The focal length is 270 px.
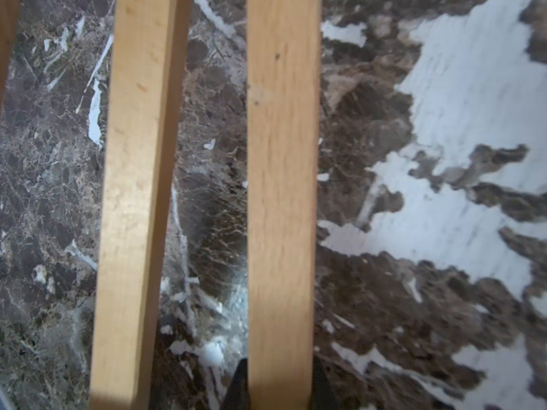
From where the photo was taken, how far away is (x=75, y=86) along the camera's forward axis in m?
0.187

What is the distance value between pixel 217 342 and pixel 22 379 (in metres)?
0.159

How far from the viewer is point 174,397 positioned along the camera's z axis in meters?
0.137

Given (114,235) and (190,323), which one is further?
(190,323)

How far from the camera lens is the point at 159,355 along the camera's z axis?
14.2cm

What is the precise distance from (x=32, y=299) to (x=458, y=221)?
0.254 metres

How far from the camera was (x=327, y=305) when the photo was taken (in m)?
0.111

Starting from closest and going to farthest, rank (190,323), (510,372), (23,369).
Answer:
(510,372) → (190,323) → (23,369)

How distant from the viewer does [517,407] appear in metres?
0.087

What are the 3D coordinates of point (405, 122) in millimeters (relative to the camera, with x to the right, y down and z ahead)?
(52, -30, 104)

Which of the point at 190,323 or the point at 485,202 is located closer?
the point at 485,202

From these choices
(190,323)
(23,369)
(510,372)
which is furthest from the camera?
(23,369)

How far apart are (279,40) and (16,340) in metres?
0.253

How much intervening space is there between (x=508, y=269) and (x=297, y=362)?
76 millimetres

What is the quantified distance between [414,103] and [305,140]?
64 mm

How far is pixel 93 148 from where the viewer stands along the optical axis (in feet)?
0.572

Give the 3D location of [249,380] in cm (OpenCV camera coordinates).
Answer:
(-0.7, 4.4, 7.5)

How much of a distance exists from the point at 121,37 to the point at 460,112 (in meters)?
0.118

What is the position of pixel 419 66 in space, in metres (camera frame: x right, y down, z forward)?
(0.058, -0.051, 0.103)

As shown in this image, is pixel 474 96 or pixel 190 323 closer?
pixel 474 96

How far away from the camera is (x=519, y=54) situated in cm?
9.1

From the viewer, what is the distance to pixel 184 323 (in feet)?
0.451

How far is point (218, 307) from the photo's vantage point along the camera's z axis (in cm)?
13.0
